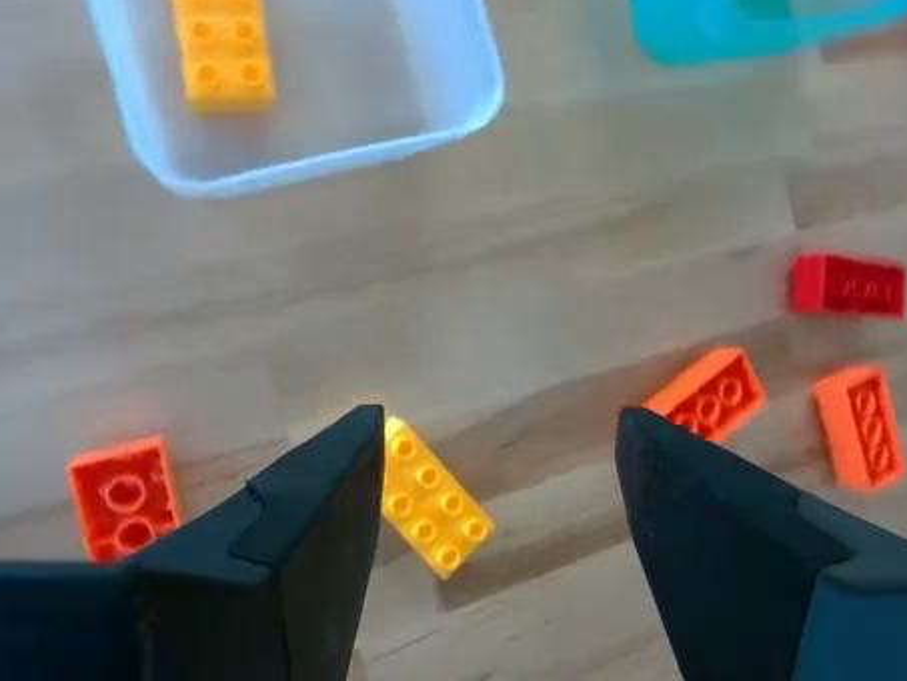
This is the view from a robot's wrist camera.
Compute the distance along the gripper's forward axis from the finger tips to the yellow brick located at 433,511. 0.135 meters
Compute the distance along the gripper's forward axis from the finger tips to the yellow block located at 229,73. 0.167 meters
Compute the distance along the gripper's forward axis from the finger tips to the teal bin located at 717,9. 0.212 meters
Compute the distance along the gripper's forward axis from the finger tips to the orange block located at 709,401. 0.196 meters
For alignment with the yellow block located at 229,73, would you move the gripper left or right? Left
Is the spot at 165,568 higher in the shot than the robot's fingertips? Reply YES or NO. NO
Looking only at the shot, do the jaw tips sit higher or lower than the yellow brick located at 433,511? Higher
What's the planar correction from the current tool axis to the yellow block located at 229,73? 0.095 meters to the left, 0.062 meters up
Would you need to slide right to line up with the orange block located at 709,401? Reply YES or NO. YES
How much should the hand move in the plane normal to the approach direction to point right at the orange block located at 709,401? 0.118 meters to the right, 0.091 meters down
